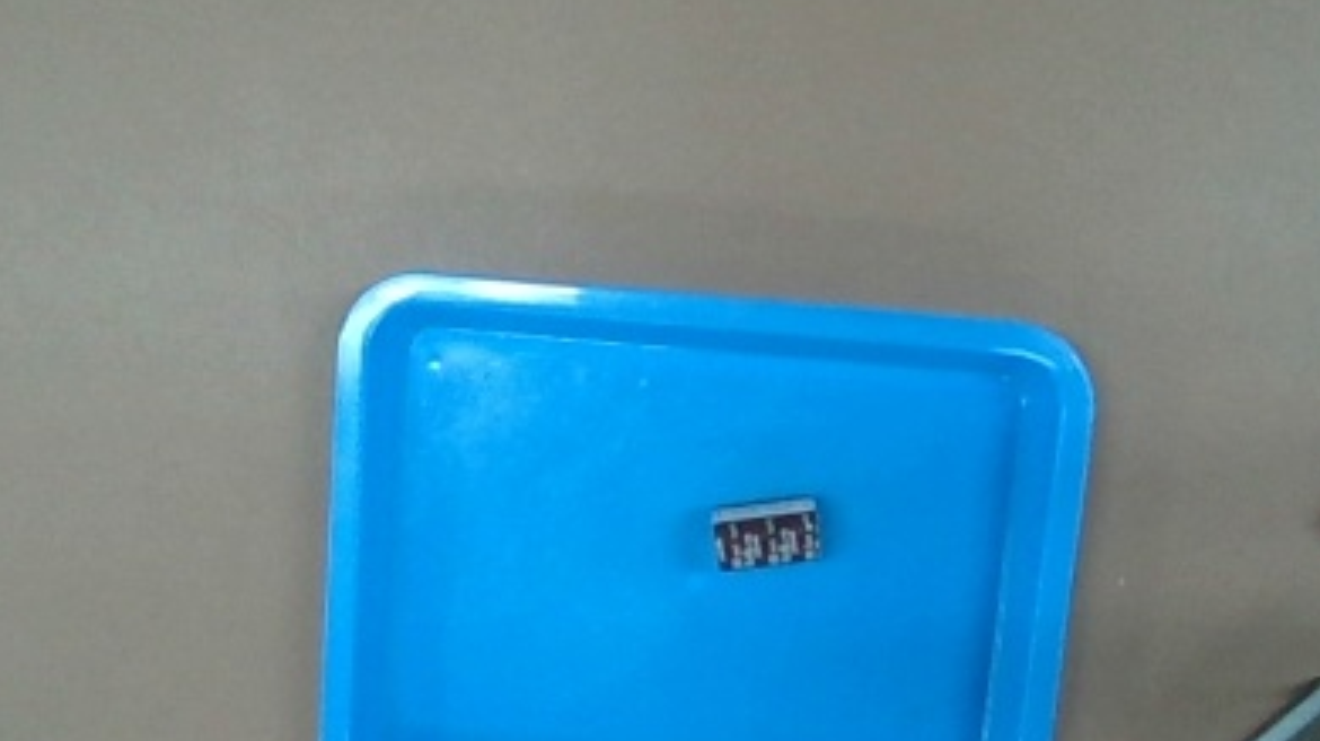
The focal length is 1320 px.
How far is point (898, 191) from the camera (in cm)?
59.3
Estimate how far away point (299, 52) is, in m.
0.592
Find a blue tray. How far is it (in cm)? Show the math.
Position in the image: (563, 685)
Edge pixels: (328, 552), (1063, 617)
Span in pixels = √((1063 - 328)² + (617 - 552)²) = 738 px
Real span ≈ 33.2 cm
Depth = focal length × real span / span in pixels = 1320 × 33.2 / 738 = 59.4 cm
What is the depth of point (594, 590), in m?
0.620
